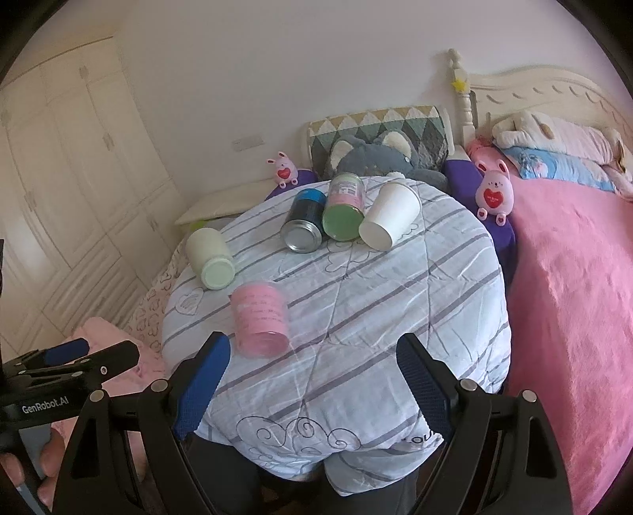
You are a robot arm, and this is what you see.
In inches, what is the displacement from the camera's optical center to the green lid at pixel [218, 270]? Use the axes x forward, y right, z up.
(14.1, -5.7, 0.0)
